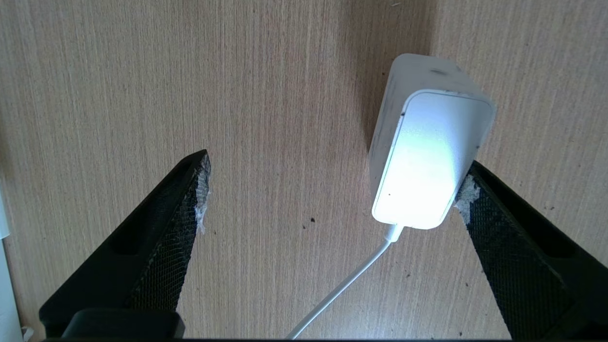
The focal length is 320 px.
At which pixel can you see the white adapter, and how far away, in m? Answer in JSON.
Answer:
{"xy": [429, 157], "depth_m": 0.107}

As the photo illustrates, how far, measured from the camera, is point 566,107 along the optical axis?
0.486 ft

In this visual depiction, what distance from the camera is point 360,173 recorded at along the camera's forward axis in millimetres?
163

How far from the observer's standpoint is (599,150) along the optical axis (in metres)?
0.152

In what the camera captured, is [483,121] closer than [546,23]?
Yes

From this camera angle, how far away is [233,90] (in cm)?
15.5

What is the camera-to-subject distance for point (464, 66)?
0.479 feet

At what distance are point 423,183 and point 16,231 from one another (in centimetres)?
22.7

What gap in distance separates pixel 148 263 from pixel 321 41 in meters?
0.120

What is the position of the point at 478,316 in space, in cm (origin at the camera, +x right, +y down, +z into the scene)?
(10.2, 8.5, 18.1)

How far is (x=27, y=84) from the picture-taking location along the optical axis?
0.160 meters

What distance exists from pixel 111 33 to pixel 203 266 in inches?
5.16

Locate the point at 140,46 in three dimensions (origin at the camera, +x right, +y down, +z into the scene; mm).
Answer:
(-79, -60, 152)

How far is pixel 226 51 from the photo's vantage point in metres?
0.151

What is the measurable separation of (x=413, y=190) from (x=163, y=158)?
126 millimetres

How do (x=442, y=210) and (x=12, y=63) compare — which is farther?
(x=12, y=63)

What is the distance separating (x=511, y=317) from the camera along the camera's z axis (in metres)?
0.084

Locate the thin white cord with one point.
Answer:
(346, 282)
